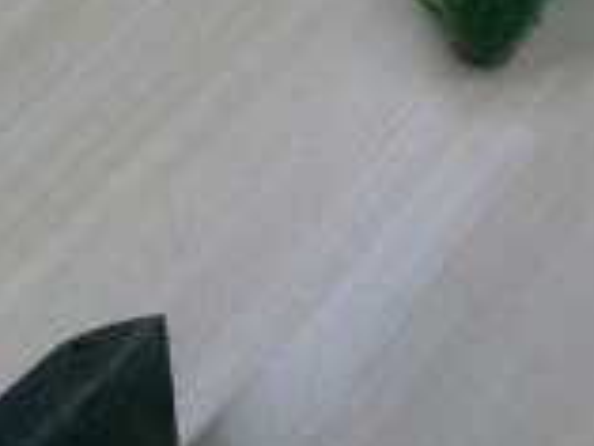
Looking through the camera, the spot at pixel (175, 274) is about 12.2 cm away.
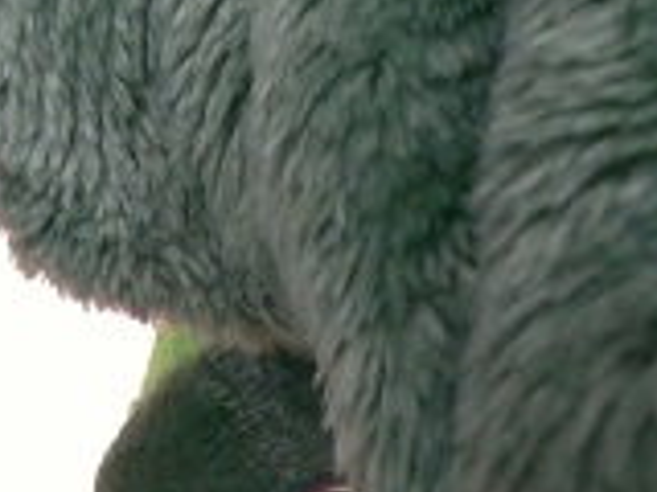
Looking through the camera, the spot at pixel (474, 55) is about 7.1 cm away.
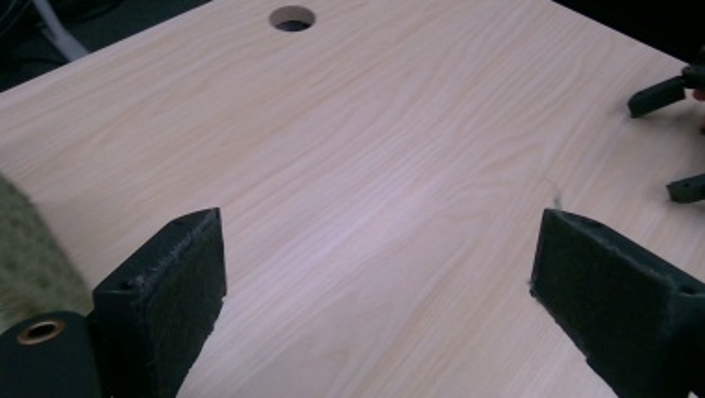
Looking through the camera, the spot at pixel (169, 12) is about 156.6 cm away.
